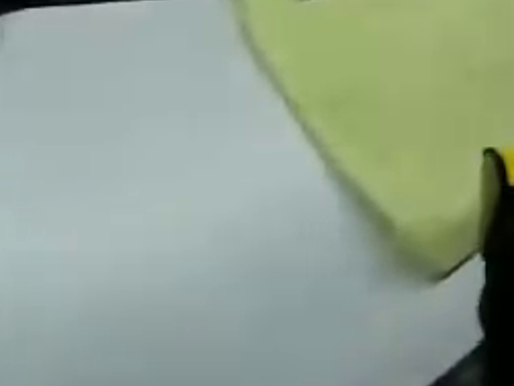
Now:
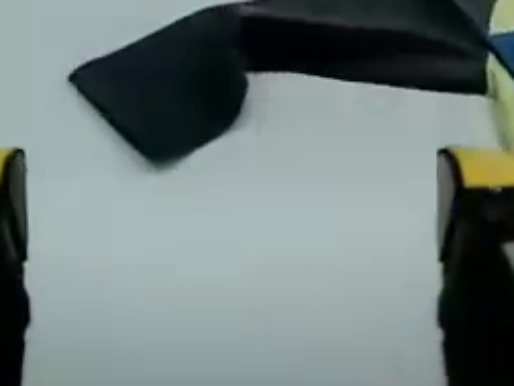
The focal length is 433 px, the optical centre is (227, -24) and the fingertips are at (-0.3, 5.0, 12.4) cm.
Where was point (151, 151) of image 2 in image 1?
out of view
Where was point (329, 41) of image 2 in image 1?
out of view
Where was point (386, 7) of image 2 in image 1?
out of view
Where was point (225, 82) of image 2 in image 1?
out of view
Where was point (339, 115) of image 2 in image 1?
[72, 34]
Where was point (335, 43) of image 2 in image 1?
out of view
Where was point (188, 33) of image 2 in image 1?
out of view
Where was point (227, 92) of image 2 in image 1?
out of view
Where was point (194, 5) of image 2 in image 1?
out of view
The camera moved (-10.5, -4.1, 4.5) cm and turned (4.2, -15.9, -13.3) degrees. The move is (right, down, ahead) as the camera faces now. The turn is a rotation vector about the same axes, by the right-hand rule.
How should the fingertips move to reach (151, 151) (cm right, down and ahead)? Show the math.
Same point in image 1: out of view, so can't triangulate
Depth: about 21.7 cm
Right of the camera: about -4.1 cm
Down from the camera: about 9.4 cm
Offset = (right, down, depth) - fingertips = (-4.1, 9.4, 21.7) - (-0.3, 5.0, 12.4) = (-3.8, 4.4, 9.3) cm
Would the fingertips close on that exact spot? no
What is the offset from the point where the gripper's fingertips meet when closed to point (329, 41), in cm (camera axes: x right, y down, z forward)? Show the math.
Same point in image 1: out of view, so can't triangulate
Depth: about 28.5 cm
Right of the camera: about 6.9 cm
Down from the camera: about 4.4 cm
Offset = (right, down, depth) - fingertips = (6.9, 4.4, 28.5) - (-0.3, 5.0, 12.4) = (7.2, -0.6, 16.1) cm
Would the fingertips close on that exact spot? no
